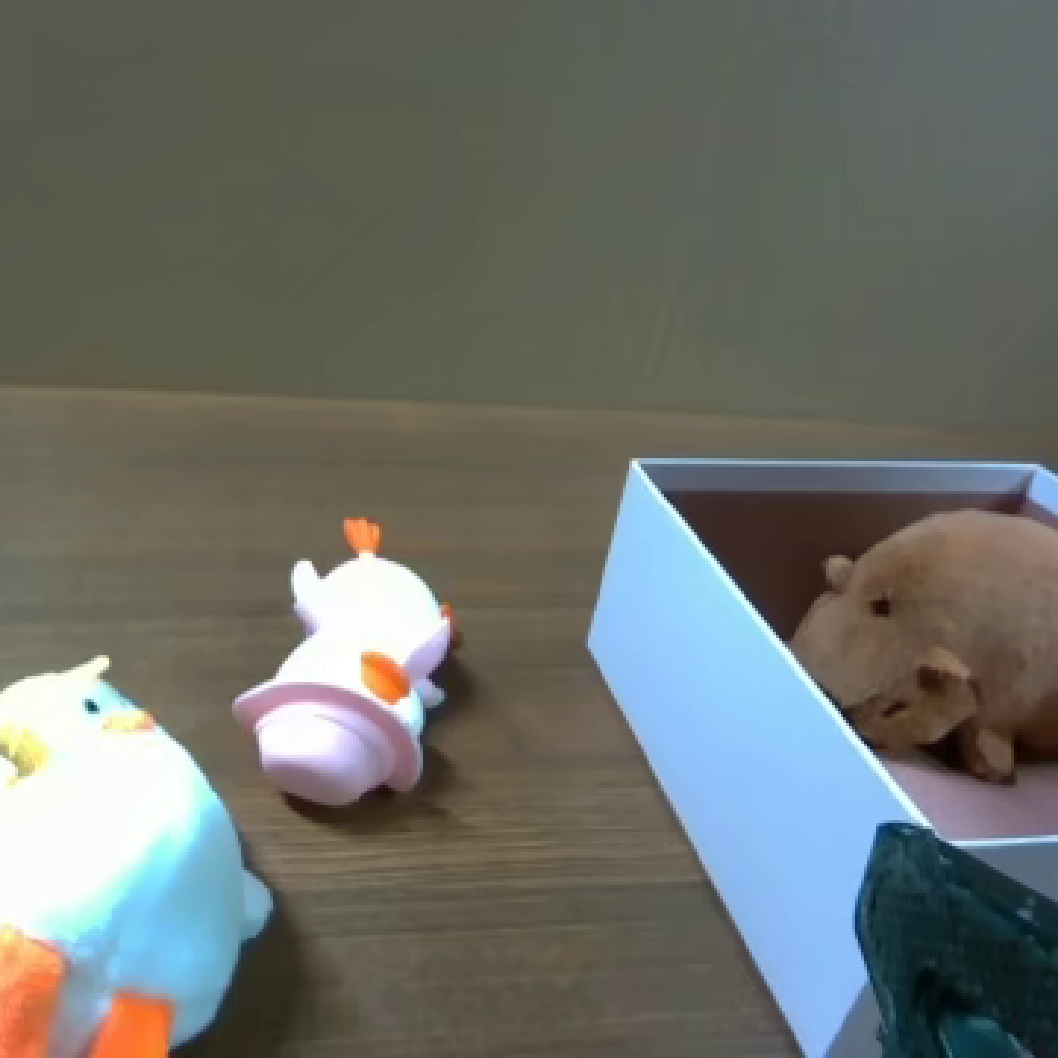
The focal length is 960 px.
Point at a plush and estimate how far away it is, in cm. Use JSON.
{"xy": [965, 636], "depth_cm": 33.4}
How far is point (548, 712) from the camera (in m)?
0.378
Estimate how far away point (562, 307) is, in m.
0.613
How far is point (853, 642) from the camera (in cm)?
36.2
